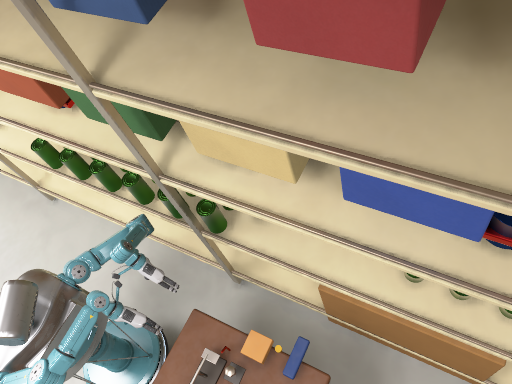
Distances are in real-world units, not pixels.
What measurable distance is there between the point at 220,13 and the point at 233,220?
1.04 m

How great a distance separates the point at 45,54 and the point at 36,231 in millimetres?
2238

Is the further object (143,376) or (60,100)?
(143,376)

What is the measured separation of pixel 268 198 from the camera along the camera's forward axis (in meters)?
1.58

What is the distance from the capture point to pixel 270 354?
5.892ft

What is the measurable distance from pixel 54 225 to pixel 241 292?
1577 mm

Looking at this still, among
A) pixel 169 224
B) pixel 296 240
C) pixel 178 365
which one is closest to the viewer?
pixel 178 365

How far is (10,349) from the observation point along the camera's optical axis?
159.7 centimetres

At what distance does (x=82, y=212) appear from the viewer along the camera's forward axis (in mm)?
3343

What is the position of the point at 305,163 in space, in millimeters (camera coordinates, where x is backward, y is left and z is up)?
(-1477, -163, 94)

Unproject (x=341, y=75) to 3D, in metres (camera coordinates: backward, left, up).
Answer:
(-1.130, -0.216, 0.294)

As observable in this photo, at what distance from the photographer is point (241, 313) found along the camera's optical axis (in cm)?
267.6

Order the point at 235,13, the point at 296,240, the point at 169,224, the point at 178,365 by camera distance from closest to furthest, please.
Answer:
the point at 235,13
the point at 178,365
the point at 296,240
the point at 169,224

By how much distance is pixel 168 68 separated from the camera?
1293 millimetres

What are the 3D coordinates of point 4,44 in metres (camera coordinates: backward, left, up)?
(-1.551, 0.871, 0.511)

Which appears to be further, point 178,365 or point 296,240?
point 296,240

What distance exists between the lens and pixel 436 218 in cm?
122.7

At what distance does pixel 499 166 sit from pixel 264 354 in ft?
3.92

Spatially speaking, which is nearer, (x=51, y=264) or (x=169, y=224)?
(x=169, y=224)

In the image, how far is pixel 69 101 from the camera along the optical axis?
6.507 feet

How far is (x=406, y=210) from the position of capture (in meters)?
1.27

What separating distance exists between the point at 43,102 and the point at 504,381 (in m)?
2.40

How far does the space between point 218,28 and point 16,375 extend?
1.33 m
